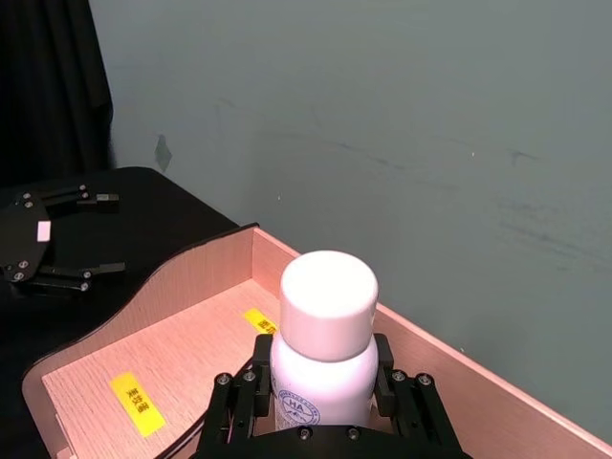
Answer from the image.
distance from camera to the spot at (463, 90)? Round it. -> About 0.31 m.
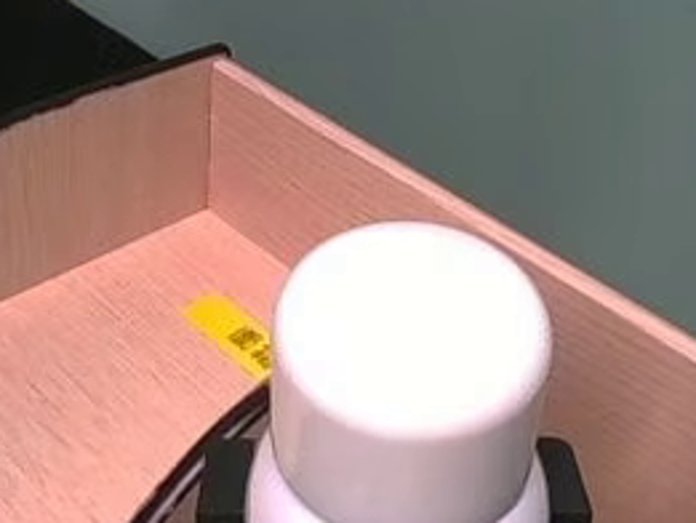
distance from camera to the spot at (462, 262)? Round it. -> About 0.13 m.
